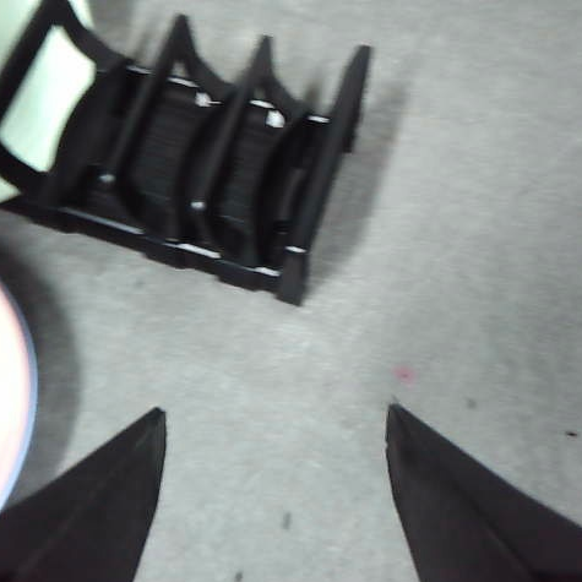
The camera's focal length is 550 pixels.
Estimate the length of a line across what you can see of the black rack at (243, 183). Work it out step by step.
Actual size ≈ 16.9 cm
Edges: (1, 71), (333, 176)
Apparent size = √((333 - 1)² + (176 - 71)²) = 348 px
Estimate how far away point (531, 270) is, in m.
0.321
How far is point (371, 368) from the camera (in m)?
0.306
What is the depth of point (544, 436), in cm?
29.2
